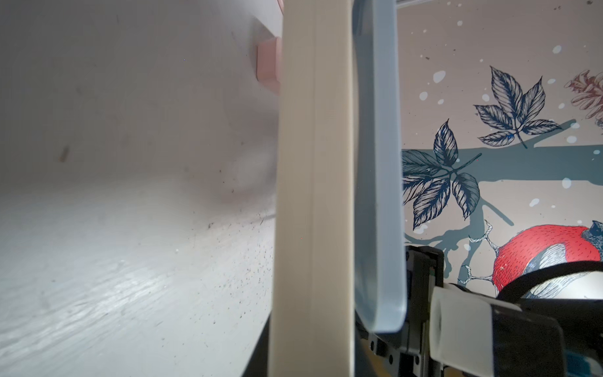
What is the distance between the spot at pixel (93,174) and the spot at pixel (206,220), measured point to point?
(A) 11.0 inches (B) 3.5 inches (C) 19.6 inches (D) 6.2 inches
B
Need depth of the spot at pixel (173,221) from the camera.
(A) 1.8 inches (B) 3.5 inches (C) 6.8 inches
C
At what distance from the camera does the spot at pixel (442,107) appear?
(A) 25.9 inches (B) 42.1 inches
A
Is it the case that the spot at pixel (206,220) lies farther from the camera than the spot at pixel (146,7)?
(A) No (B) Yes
B
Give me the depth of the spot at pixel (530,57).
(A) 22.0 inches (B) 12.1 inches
A
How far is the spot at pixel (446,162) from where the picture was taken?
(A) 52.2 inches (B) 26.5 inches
B
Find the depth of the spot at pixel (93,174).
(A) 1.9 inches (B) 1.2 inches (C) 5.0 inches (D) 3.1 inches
C
